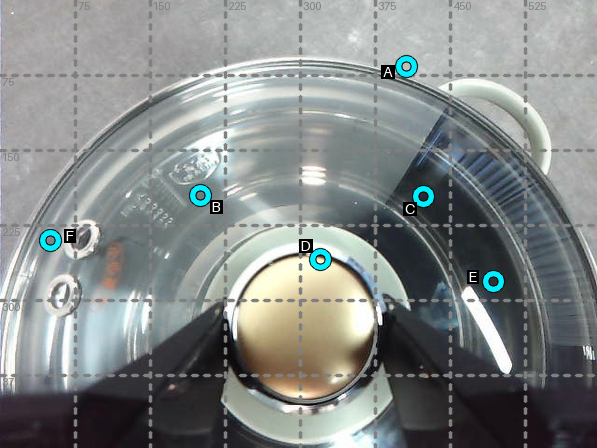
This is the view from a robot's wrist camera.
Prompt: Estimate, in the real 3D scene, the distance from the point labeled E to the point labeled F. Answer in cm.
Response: 17.4 cm.

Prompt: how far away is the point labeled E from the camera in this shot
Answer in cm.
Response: 17.0 cm.

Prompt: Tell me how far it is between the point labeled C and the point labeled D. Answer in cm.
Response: 8.4 cm.

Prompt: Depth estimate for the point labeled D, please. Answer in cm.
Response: 11.2 cm.

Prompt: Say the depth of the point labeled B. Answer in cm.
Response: 17.9 cm.

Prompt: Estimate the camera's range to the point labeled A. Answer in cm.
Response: 36.0 cm.

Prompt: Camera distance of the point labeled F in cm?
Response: 16.3 cm.

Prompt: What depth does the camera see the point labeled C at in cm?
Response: 17.9 cm.

